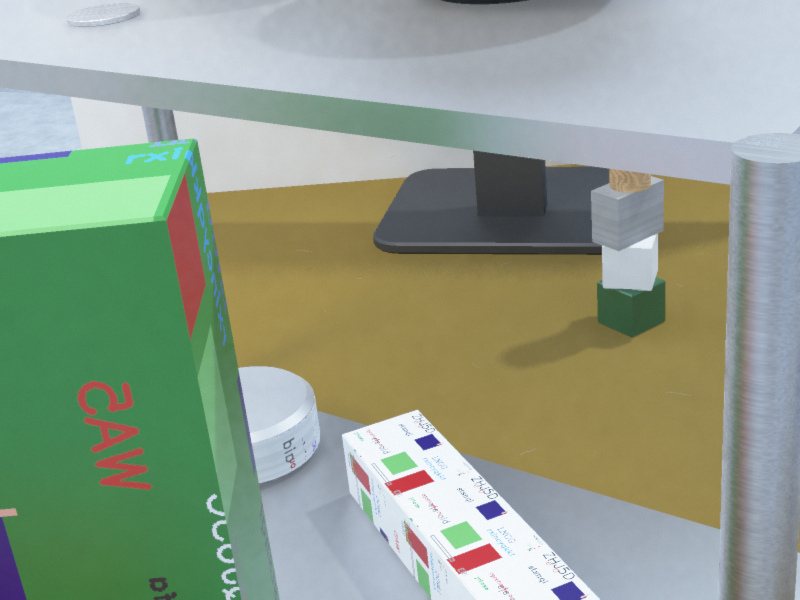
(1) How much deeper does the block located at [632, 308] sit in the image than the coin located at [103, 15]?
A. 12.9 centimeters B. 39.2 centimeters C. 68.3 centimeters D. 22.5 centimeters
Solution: B
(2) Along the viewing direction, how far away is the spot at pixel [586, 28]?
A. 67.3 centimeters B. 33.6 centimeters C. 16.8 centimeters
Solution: B
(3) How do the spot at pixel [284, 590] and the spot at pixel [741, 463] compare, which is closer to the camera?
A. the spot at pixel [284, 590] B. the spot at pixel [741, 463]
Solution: B
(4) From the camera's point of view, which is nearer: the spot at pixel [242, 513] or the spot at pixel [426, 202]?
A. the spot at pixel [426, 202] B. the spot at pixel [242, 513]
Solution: B
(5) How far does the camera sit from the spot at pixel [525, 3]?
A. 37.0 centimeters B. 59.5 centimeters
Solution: A
